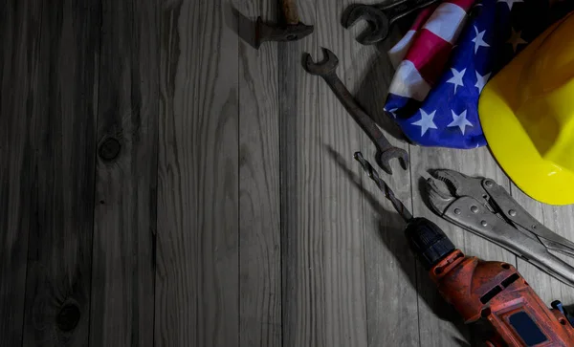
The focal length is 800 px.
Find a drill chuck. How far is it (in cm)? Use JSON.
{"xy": [428, 242], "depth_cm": 80.7}
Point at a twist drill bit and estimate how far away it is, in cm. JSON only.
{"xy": [383, 186], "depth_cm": 85.2}
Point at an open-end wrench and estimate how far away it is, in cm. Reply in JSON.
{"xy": [356, 110], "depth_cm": 87.0}
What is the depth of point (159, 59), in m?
0.892
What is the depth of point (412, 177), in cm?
87.0
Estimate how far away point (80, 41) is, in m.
0.900
